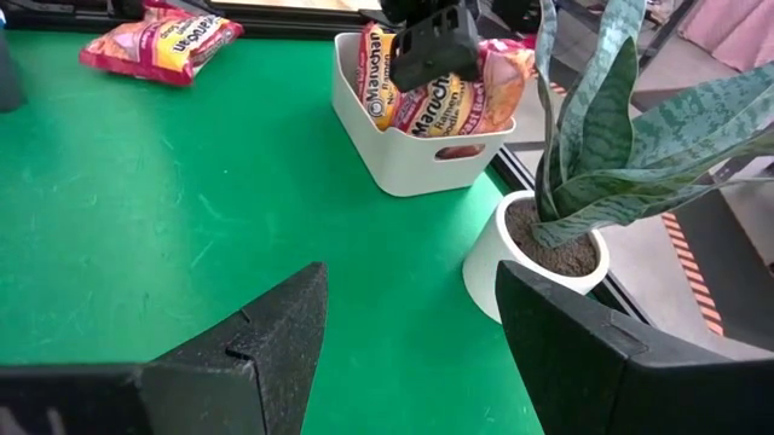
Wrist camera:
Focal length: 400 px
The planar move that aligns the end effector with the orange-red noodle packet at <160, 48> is 24.1 centimeters left and 7.5 centimeters up.
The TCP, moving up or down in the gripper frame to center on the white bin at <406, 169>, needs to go 3.2 centimeters down.
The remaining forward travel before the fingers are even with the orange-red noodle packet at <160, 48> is 34.1 centimeters.
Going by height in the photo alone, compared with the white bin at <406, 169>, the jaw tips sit lower.
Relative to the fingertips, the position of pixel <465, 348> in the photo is lower.
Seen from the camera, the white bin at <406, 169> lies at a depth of 36.8 centimeters.
